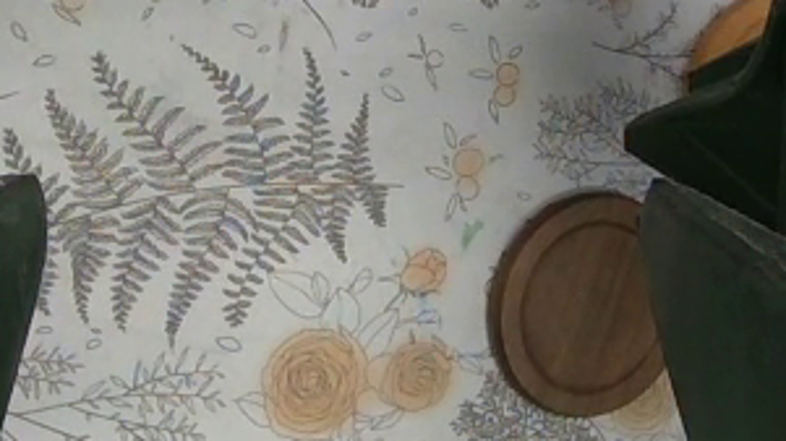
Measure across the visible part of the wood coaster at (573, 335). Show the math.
Real size: about 8.8 cm
Edges: (554, 203), (587, 415)
Size in pixels = sqrt((587 - 554)^2 + (415 - 203)^2) = 215 px
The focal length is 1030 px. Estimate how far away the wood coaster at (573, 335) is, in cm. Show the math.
Distance from the camera = focal length * real size / size in pixels = 1030 * 8.8 / 215 = 42.2 cm
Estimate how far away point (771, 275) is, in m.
0.106
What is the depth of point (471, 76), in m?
0.386
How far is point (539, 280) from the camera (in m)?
0.395
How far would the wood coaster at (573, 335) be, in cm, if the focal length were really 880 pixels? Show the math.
Distance from the camera = focal length * real size / size in pixels = 880 * 8.8 / 215 = 36.0 cm
